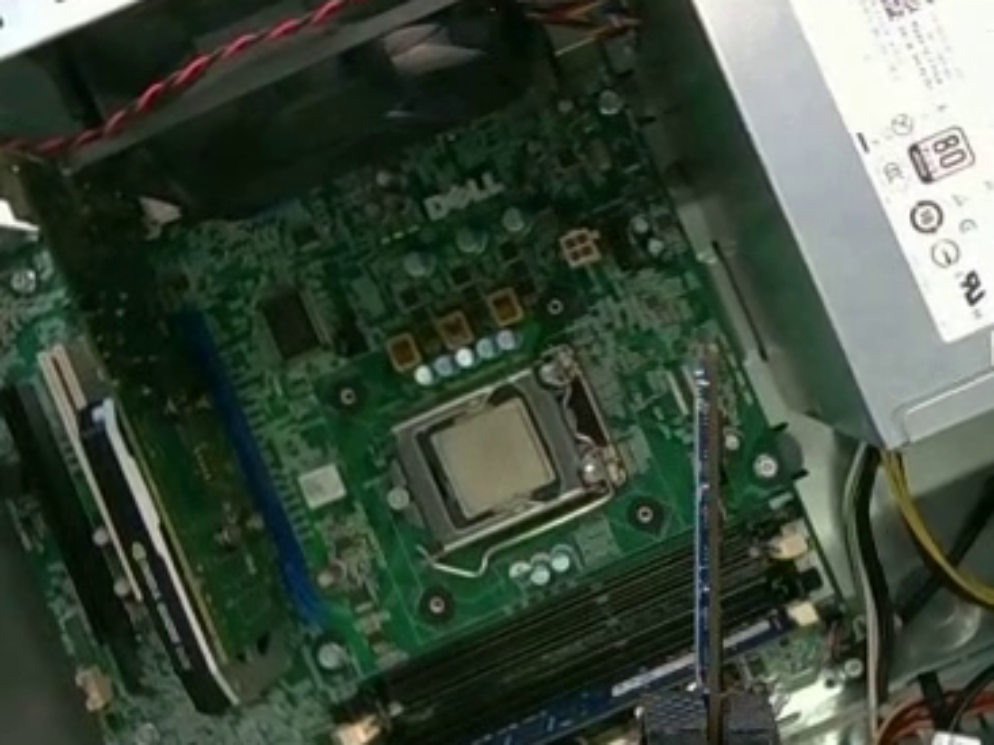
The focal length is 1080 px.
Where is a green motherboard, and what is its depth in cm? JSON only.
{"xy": [339, 453], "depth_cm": 35.5}
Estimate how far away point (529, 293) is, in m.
0.355
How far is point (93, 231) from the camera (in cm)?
31.3
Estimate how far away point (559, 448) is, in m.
0.352
